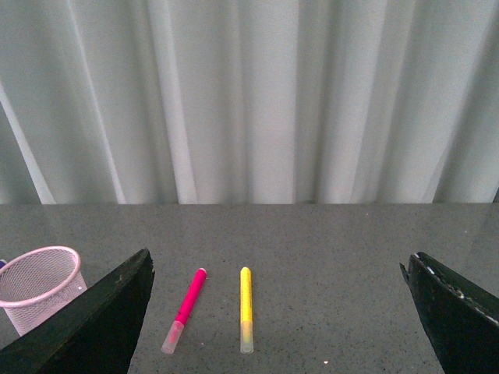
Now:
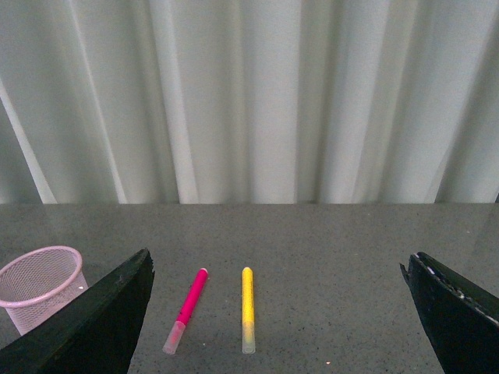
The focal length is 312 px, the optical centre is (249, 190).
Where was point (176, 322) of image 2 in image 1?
[175, 322]
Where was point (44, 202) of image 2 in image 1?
[42, 202]
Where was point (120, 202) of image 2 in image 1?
[119, 202]
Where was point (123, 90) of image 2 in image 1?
[122, 91]
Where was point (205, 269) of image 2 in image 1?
[203, 269]
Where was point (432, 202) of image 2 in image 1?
[430, 201]
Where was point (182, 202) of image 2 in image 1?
[180, 202]
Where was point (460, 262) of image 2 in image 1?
[458, 261]
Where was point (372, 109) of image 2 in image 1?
[370, 109]
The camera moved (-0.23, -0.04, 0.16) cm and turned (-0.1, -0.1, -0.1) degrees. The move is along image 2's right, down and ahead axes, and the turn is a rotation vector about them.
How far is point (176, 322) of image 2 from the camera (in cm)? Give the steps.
In image 1: (175, 322)
Lens distortion: small
Corrected for the turn = (175, 322) rotated by (0.1, 0.1, 0.1) degrees = (175, 321)
Disparity in x = 175 - 176 = -1 px, too small to triangulate
Estimated depth: about 38.7 cm
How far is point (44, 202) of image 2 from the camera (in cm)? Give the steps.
In image 1: (42, 202)
Lens distortion: small
Corrected for the turn = (42, 202) rotated by (0.1, 0.1, 0.1) degrees = (43, 201)
Disparity in x = 43 - 44 = -1 px, too small to triangulate
Estimated depth: about 66.2 cm
